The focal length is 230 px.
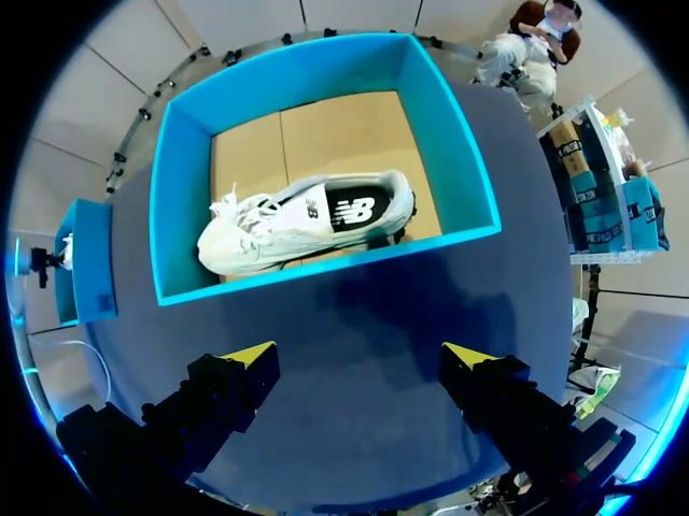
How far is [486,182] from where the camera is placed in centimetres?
18.6

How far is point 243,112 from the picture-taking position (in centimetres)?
28.4

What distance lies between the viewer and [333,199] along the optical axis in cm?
26.8

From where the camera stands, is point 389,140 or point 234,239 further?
point 389,140

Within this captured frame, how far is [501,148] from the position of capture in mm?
328

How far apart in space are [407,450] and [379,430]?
3.50 inches

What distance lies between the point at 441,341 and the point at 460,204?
8.10 inches

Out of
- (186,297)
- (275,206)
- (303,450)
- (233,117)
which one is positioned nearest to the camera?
(186,297)

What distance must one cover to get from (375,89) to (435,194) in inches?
8.73

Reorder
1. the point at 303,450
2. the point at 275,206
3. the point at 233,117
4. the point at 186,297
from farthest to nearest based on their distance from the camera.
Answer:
1. the point at 303,450
2. the point at 233,117
3. the point at 275,206
4. the point at 186,297

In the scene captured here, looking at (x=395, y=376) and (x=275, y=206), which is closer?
(x=275, y=206)

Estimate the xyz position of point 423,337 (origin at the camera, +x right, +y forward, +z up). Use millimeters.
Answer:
(97, 321, -110)

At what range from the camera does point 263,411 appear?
317mm

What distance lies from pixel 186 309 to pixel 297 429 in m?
0.295

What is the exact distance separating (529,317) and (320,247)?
385 millimetres

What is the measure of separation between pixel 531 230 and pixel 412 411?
0.386 metres

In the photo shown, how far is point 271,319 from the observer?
0.317 m

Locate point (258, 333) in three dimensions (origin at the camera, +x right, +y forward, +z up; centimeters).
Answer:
(-15.7, 31.7, -10.8)

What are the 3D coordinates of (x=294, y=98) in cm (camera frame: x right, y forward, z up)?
(-10.9, 29.3, 27.8)

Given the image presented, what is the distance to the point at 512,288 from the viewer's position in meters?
0.325

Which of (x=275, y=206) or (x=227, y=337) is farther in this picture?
(x=227, y=337)

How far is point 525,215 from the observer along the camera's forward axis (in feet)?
1.073

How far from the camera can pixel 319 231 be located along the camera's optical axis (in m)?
0.218
